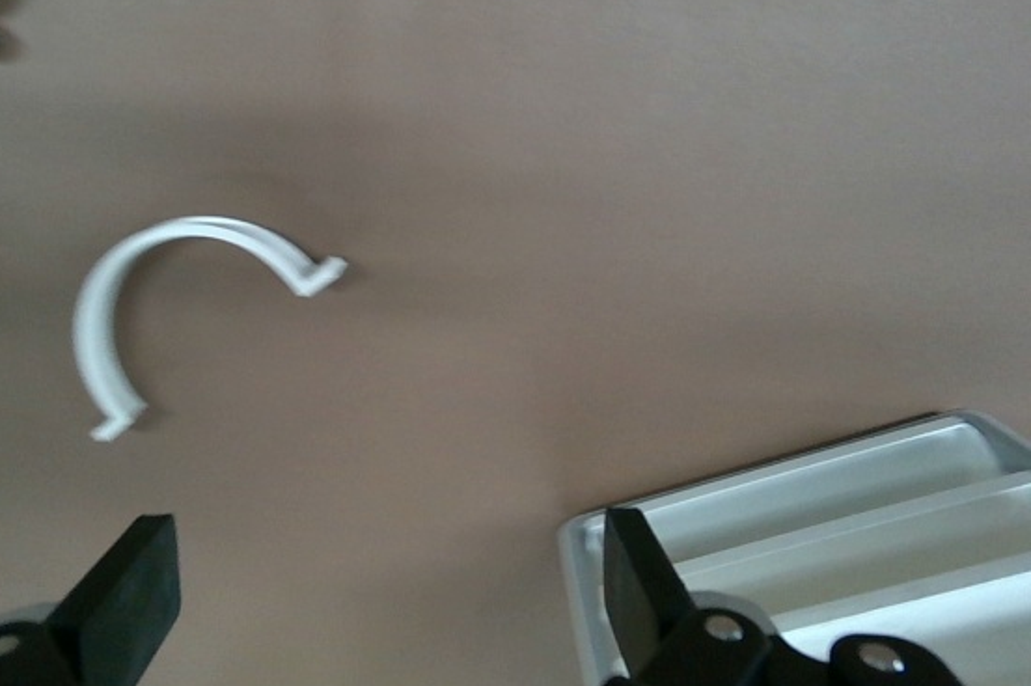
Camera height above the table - 0.439 m
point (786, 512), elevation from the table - 0.032 m
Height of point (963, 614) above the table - 0.158 m
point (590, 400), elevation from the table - 0.000 m
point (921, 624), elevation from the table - 0.158 m
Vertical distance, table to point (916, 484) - 0.046 m
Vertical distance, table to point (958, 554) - 0.114 m
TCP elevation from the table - 0.297 m
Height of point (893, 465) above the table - 0.028 m
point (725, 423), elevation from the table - 0.000 m
